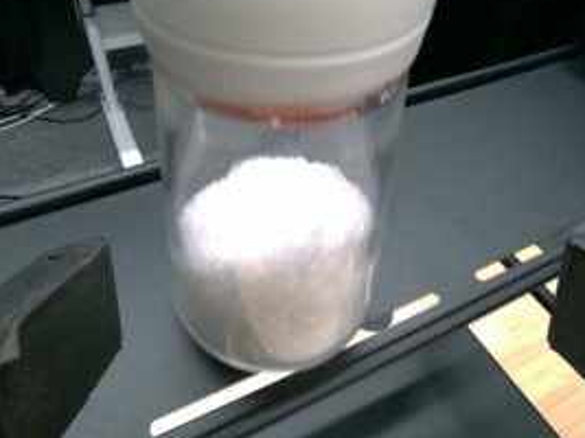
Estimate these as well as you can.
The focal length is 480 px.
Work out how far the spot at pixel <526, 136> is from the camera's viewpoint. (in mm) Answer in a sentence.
The depth is 260 millimetres.

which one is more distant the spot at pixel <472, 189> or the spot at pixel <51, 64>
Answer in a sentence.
The spot at pixel <51, 64> is further away.

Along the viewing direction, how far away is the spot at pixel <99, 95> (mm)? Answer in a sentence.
The depth is 1987 millimetres.

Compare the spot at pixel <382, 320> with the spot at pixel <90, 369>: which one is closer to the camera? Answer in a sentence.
Pretty sure it's the spot at pixel <90, 369>.

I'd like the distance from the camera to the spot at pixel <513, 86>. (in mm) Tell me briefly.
Maybe 293 millimetres.

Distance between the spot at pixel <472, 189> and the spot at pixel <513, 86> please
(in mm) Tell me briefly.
About 104 millimetres.

